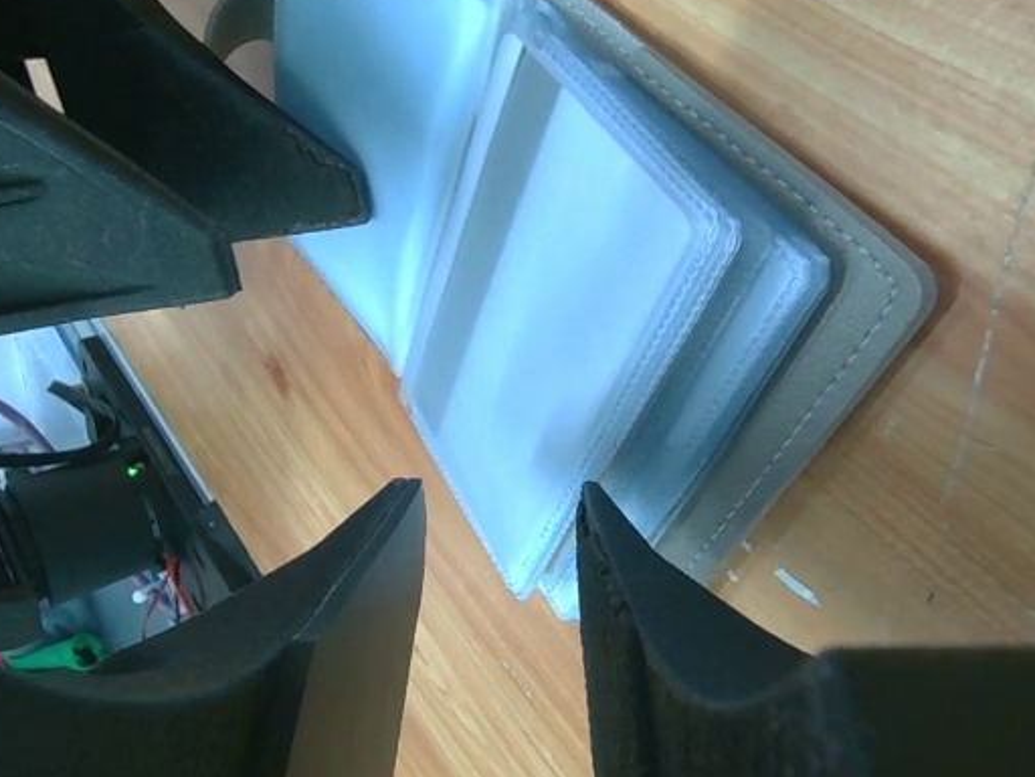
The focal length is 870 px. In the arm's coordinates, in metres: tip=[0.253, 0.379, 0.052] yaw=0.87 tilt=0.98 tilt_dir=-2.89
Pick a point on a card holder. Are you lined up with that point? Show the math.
Card holder: pixel (633, 304)
Spot straight below the gripper: (556, 475)
Error right in the image ≈ 0.018 m
Error up in the image ≈ 0.036 m
Image right, in the arm's axes = (cos(yaw), sin(yaw)) = (cos(0.87), sin(0.87)) = (0.645, 0.764)
Image up, in the arm's axes = (-sin(yaw), cos(yaw)) = (-0.764, 0.645)
Move = error right · image right + error up · image up = 0.018 · (0.645, 0.764) + 0.036 · (-0.764, 0.645) = (-0.016, 0.037) m
New position = tip + move = (0.253, 0.379) + (-0.016, 0.037) = (0.237, 0.416) m
Distance to move = √((-0.016)² + 0.037²) = 0.040 m
Lined up (within 0.02 m)? 0.040 ≥ 0.02, so no
